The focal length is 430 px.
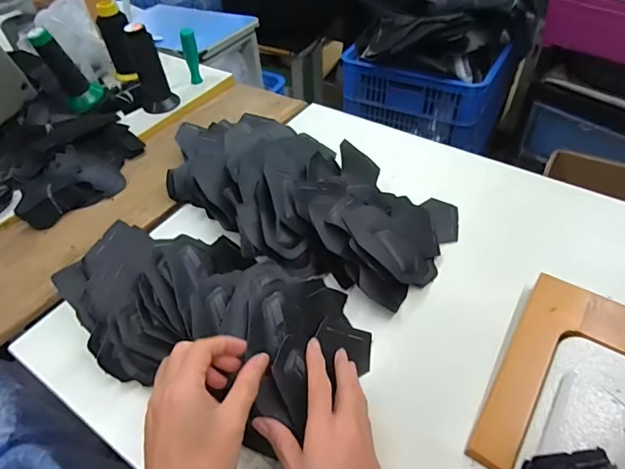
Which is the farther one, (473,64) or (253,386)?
(473,64)

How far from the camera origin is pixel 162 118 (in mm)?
721

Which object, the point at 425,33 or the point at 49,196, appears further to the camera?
the point at 425,33

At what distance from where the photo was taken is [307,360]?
34.5 cm

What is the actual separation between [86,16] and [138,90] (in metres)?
0.188

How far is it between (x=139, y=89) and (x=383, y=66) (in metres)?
0.712

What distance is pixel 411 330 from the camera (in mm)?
422

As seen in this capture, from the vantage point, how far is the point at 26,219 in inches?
21.25

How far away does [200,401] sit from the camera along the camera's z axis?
0.914 ft

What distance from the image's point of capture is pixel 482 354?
1.317 ft

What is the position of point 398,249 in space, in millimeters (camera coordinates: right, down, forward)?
(91, 16, 454)

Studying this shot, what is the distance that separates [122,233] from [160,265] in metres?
0.070

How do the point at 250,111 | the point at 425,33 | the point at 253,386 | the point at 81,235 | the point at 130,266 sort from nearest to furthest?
the point at 253,386 → the point at 130,266 → the point at 81,235 → the point at 250,111 → the point at 425,33

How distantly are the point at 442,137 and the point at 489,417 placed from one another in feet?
3.487

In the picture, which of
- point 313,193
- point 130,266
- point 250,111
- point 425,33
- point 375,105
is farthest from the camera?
point 375,105

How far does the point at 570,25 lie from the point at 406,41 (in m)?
0.517

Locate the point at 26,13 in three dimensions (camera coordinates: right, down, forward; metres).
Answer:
(-0.576, -0.444, 0.866)

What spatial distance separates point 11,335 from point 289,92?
1.630 metres

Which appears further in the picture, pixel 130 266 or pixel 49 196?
pixel 49 196

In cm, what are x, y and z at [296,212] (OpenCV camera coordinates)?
(-1.7, -2.3, 45.3)

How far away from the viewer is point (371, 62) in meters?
1.218

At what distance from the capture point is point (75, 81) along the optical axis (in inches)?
27.88

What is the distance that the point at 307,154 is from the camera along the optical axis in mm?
503
